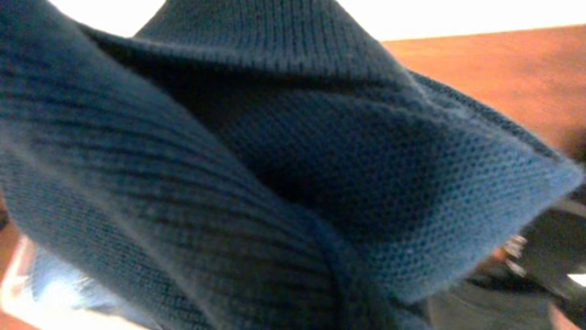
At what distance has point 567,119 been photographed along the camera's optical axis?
371mm

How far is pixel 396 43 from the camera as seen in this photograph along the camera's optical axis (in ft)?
1.550

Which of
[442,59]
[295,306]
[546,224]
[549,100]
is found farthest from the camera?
[442,59]

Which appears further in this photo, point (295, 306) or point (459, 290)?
point (459, 290)

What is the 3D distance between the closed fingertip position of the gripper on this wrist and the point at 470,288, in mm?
315

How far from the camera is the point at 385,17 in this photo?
17.06 inches

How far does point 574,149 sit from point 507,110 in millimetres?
85

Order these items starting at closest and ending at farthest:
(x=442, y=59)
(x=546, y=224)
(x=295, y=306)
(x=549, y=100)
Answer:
(x=295, y=306) < (x=546, y=224) < (x=549, y=100) < (x=442, y=59)

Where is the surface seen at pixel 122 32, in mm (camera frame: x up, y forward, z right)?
(249, 558, -319)

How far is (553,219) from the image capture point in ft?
1.017

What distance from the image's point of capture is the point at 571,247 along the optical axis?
0.292 meters

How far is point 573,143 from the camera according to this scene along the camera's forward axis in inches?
14.22

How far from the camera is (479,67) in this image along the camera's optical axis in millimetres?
422

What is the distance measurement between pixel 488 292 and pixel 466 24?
358 mm

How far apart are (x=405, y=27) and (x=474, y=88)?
0.136 meters

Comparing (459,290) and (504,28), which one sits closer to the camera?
(459,290)

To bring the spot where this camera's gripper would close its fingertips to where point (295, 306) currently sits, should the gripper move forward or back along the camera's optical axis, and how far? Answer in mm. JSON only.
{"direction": "back", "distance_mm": 43}

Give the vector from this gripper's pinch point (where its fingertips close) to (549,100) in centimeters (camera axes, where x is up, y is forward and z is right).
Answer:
(11.7, 28.8, 33.8)

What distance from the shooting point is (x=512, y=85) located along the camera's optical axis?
0.402 metres

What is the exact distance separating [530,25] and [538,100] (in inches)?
4.40

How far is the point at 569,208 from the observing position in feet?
1.012

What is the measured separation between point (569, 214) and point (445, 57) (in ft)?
0.844

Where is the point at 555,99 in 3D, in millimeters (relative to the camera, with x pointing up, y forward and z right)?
(83, 382, 344)

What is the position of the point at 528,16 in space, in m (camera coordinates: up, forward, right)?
(0.198, 0.395, 0.320)

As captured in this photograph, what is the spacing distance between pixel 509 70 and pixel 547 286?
28.1 cm

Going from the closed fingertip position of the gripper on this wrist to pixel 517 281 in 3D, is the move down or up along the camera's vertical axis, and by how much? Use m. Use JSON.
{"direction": "down", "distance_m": 0.091}
